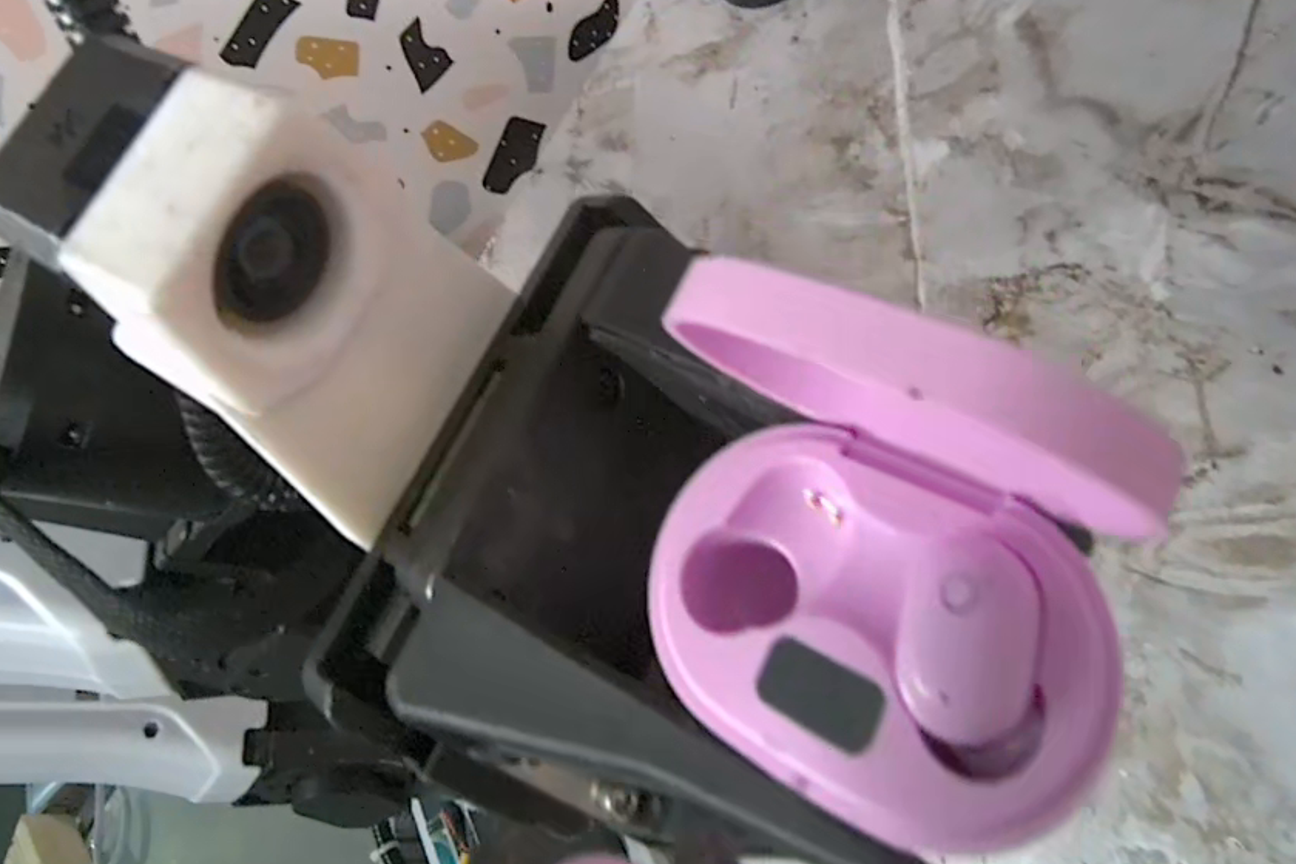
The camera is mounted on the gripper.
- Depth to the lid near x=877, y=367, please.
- The distance from the camera to the lid near x=877, y=367 is 102 mm.
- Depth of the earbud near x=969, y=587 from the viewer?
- The distance between the lens and the earbud near x=969, y=587 is 116 mm.
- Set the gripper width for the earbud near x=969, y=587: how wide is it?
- The true width of the earbud near x=969, y=587 is 15 mm.
